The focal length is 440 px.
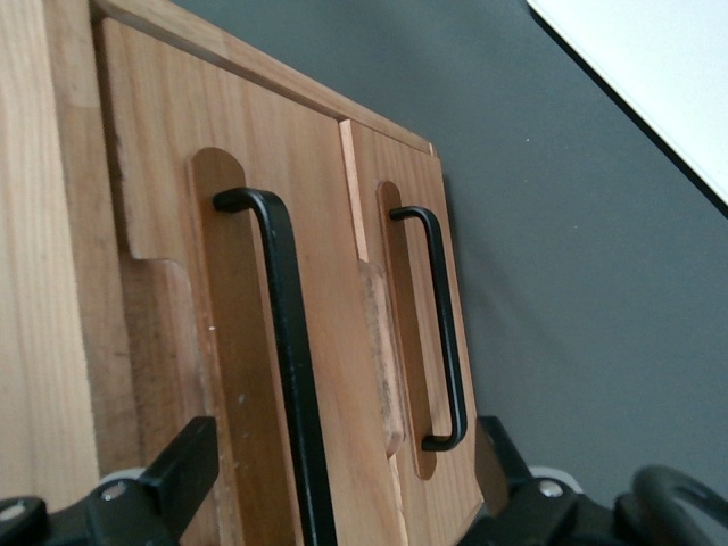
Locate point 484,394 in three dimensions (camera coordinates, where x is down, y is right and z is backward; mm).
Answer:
(114, 108, -413)

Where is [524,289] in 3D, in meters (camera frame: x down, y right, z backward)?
(0.014, 0.138, -0.389)

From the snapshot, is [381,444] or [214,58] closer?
[214,58]

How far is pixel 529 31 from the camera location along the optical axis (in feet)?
1.228

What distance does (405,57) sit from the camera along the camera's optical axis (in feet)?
1.430

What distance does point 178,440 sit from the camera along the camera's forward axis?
0.122 m

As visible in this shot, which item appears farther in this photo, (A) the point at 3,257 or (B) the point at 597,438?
(B) the point at 597,438

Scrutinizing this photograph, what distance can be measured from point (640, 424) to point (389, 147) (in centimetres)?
29.6

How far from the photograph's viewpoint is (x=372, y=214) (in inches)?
11.51

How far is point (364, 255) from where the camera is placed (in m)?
0.280

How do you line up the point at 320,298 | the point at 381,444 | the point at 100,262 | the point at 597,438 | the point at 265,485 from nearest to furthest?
the point at 100,262, the point at 265,485, the point at 320,298, the point at 381,444, the point at 597,438

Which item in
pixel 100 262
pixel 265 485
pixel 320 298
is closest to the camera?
pixel 100 262

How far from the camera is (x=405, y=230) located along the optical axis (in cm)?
32.6

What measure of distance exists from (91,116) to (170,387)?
9.8cm

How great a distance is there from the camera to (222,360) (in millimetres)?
175

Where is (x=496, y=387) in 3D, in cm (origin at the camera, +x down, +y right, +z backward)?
(10.6, 11.8, -40.7)

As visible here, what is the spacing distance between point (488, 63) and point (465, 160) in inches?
3.47

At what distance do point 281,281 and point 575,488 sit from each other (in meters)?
0.116

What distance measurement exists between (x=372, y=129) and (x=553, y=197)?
0.554ft

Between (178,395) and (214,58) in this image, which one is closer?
(178,395)

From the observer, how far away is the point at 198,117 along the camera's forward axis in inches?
7.31

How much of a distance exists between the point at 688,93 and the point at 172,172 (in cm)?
35.8

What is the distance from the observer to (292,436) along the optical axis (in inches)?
6.52
